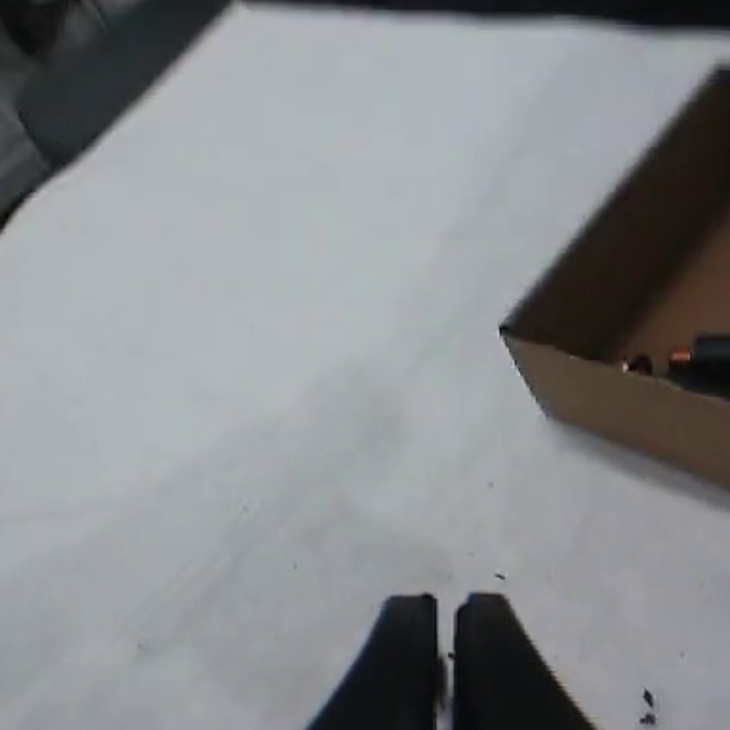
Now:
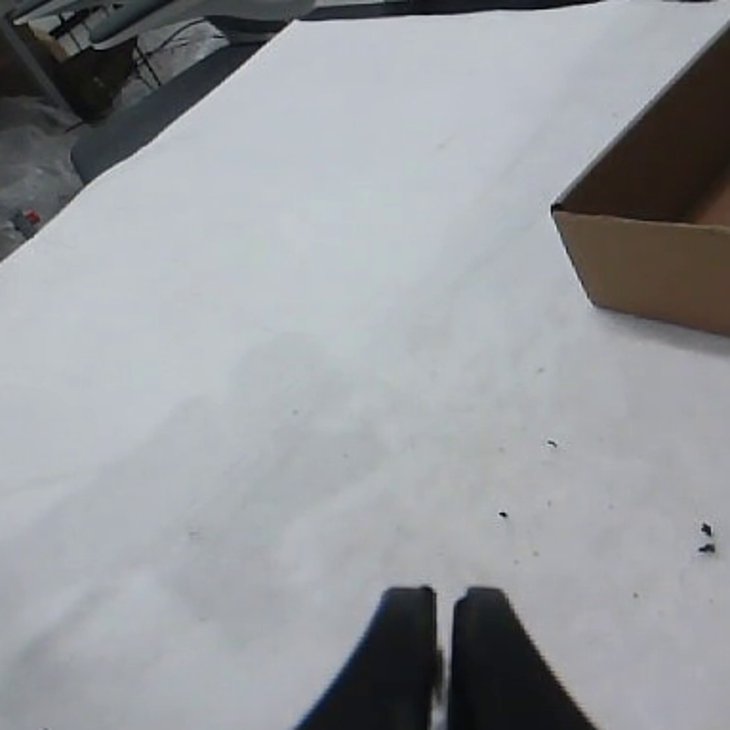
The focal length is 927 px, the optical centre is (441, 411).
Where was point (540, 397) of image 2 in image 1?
[489, 517]
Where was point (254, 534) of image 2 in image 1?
[206, 647]
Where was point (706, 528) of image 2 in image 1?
[647, 696]
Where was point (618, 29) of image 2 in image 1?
[574, 67]
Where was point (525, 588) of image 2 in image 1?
out of view
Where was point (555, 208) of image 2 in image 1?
[504, 330]
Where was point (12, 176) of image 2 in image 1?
out of view
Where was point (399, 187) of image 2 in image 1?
[349, 237]
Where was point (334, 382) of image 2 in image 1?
[285, 472]
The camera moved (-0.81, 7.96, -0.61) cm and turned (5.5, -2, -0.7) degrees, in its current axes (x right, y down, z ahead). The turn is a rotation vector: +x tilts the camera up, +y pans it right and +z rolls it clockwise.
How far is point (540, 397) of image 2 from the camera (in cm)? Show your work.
Match in image 1: (489, 517)
Lens distortion: small
Without the rotation = (489, 517) rotated by (-5.5, 2, 0.7) degrees = (521, 610)
Parallax in y = 610 - 397 = 213 px
Pixels from centre = 610 - 411 = 199 px
Depth = (focal length × move down - pixels from centre × move ahead) / parallax = (927 × 7.96 - 199 × (-0.61)) / 213 = (7378.92 - (-121.39)) / 213 = 7500.31 / 213 = 35.2 cm
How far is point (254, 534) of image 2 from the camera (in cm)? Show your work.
Match in image 1: (206, 647)
Lens distortion: small
Without the rotation = (206, 647) rotated by (-5.5, 2, 0.7) degrees = (230, 739)
Parallax in y = 739 - 534 = 205 px
Pixels from centre = 739 - 411 = 328 px
Depth = (focal length × move down - pixels from centre × move ahead) / parallax = (927 × 7.96 - 328 × (-0.61)) / 205 = (7378.92 - (-200.08)) / 205 = 7579 / 205 = 37.0 cm
